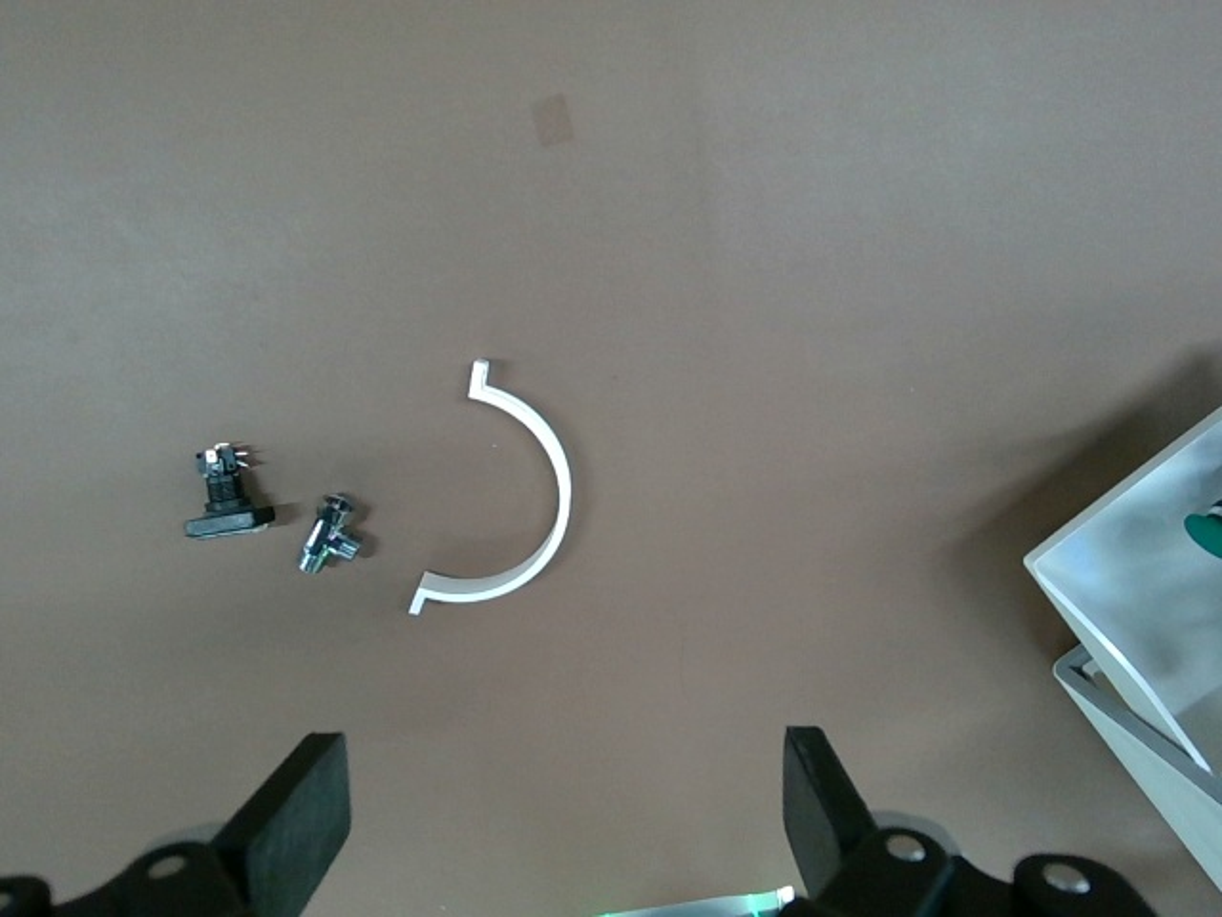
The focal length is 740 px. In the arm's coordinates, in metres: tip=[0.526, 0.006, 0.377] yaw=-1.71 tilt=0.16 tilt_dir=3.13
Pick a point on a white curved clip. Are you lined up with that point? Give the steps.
White curved clip: pixel (434, 587)
Spot straight below the gripper: (590, 421)
Error right in the image ≈ -0.118 m
Error up in the image ≈ -0.116 m
Image right, in the arm's axes = (cos(yaw), sin(yaw)) = (cos(-1.71), sin(-1.71)) = (-0.139, -0.990)
Image up, in the arm's axes = (-sin(yaw), cos(yaw)) = (0.990, -0.139)
Move = error right · image right + error up · image up = -0.118 · (-0.139, -0.990) + (-0.116) · (0.990, -0.139) = (-0.098, 0.133) m
Goal = tip + move = (0.526, 0.006) + (-0.098, 0.133) = (0.428, 0.139) m
Length of the move = √((-0.098)² + 0.133²) = 0.165 m
Lined up (within 0.02 m)? 0.165 ≥ 0.02, so no
